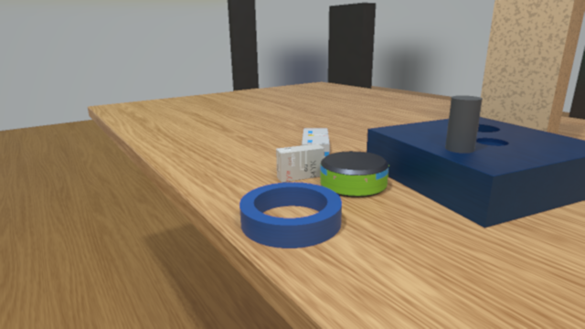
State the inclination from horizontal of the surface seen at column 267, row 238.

approx. 90 degrees

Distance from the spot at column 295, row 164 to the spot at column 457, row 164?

approx. 7.8 in

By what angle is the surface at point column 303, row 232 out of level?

approx. 90 degrees

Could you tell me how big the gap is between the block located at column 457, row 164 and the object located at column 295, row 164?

approx. 3.0 in

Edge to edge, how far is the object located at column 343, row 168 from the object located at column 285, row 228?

approx. 1.2 in

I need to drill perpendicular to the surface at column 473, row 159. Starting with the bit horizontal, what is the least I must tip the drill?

approx. 90 degrees

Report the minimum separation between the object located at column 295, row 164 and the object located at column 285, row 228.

approx. 2.3 in

